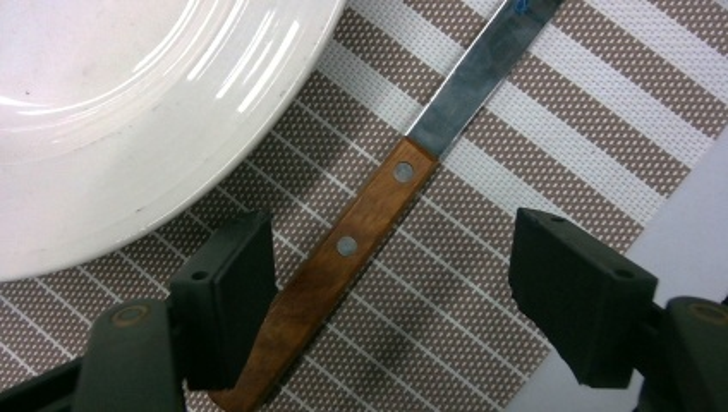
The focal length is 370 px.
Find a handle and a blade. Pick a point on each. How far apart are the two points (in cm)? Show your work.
Handle: at (304, 304), depth ≈ 10.9 cm
Blade: at (502, 43), depth ≈ 11.9 cm
Gap in the image plane ≈ 10.2 cm
Depth gap = 11.9 − 10.9 = 1.0 cm
Straight-line distance = √(gap in the image plane² + depth gap²) = √(10.2² + 1.0²) = 10.2 cm
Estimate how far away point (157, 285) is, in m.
0.130
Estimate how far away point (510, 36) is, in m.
0.119
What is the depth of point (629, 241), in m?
0.119
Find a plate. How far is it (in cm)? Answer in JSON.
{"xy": [148, 90], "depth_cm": 11.6}
